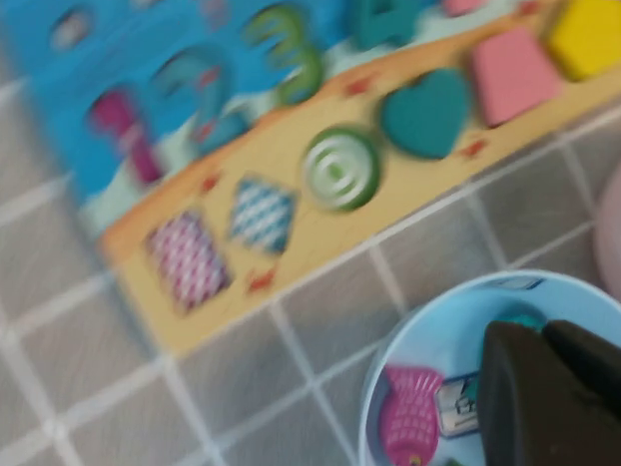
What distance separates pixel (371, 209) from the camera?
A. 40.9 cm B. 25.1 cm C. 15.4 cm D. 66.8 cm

B. 25.1 cm

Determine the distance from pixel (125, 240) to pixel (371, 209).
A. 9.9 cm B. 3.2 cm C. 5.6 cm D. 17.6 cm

A. 9.9 cm

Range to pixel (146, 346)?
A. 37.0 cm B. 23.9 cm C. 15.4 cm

B. 23.9 cm

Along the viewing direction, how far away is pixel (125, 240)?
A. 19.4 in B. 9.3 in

B. 9.3 in

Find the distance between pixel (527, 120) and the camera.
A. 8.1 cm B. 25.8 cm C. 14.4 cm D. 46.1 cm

B. 25.8 cm

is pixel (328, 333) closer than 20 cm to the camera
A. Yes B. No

B. No

